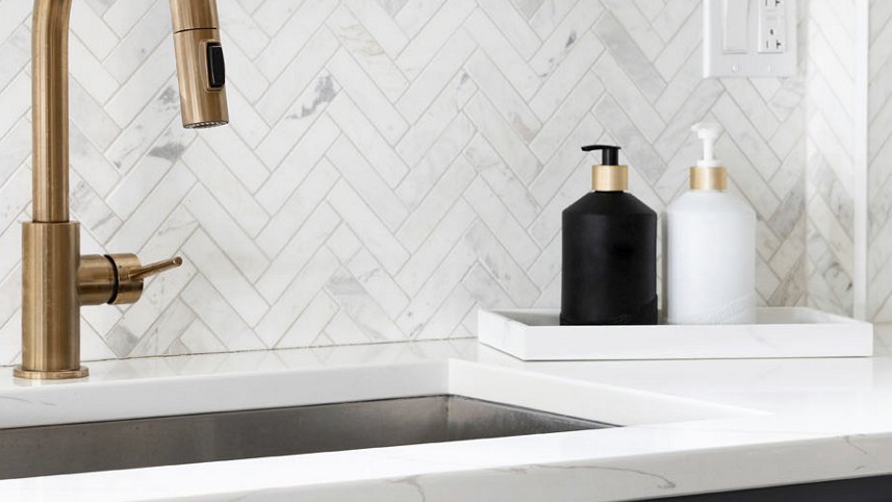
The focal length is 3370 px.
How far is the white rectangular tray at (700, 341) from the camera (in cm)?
294.2
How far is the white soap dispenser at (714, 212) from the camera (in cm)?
298.8
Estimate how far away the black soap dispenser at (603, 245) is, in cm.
295.6
